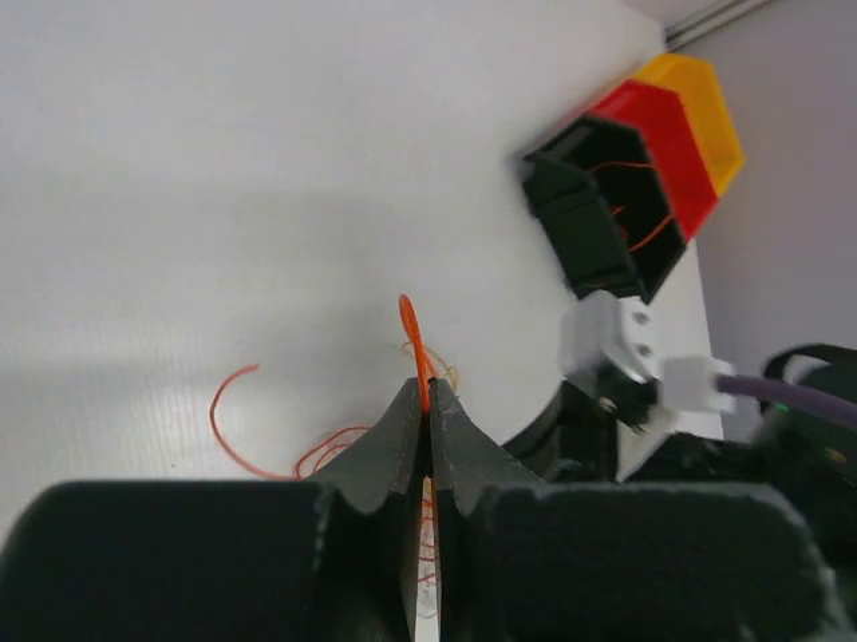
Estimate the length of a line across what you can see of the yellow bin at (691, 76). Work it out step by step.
True size ≈ 17.9 cm
Edge pixels: (661, 54), (741, 167)
Size in the image = √((741 - 661)² + (167 - 54)²) = 138 px
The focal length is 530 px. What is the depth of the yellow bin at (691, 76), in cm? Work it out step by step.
Distance from the camera = focal length · true size / size in the image = 530 · 17.9 / 138 = 68.7 cm
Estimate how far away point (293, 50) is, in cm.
37.2
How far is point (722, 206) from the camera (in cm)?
77.0
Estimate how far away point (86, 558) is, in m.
0.031
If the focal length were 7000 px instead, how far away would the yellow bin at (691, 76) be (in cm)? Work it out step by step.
Distance from the camera = focal length · true size / size in the image = 7000 · 17.9 / 138 = 908.0 cm
